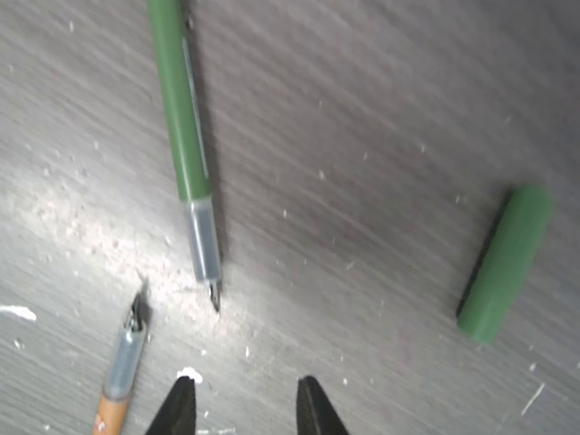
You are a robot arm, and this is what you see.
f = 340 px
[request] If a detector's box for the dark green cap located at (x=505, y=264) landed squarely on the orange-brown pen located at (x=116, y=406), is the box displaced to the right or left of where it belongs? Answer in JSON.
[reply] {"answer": "left"}
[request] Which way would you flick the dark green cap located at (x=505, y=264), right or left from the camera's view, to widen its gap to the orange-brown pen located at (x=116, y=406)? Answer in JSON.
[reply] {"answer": "right"}
